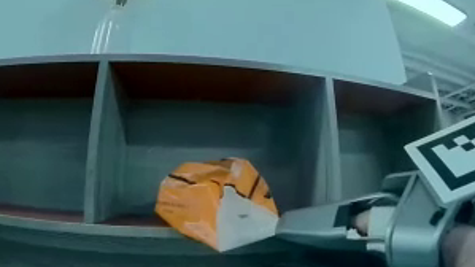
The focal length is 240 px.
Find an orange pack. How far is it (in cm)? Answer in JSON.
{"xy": [221, 204], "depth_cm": 25.1}
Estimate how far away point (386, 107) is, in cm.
41.6
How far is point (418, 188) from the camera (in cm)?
12.4
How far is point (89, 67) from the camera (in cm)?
29.6
